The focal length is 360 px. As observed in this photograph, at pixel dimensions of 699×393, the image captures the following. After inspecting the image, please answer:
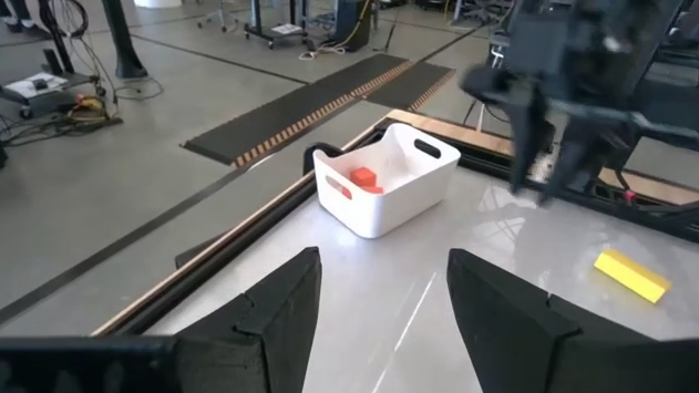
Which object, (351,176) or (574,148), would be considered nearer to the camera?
(574,148)

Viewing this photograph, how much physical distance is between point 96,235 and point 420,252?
1.745 metres

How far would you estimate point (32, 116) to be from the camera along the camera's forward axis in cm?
254.8

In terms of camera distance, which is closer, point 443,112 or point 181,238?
point 181,238

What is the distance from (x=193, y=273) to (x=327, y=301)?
162 millimetres

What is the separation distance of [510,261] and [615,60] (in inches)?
11.72

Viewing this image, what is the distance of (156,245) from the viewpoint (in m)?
1.638

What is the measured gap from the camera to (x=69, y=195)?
1.907 metres

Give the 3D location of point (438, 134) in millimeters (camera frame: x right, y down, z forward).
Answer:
(185, -129, 746)

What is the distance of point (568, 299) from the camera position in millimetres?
428

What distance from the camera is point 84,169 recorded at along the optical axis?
6.922 ft

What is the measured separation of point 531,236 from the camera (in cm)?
52.0

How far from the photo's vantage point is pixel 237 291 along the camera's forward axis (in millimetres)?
414

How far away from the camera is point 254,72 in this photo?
141.96 inches

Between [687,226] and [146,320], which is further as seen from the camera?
[687,226]

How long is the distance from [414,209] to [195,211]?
5.239ft

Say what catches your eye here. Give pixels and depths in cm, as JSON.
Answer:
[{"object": "white tray", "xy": [386, 203], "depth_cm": 46.4}]

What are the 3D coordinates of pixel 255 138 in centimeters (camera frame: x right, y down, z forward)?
(-65.8, -40.3, 252.4)
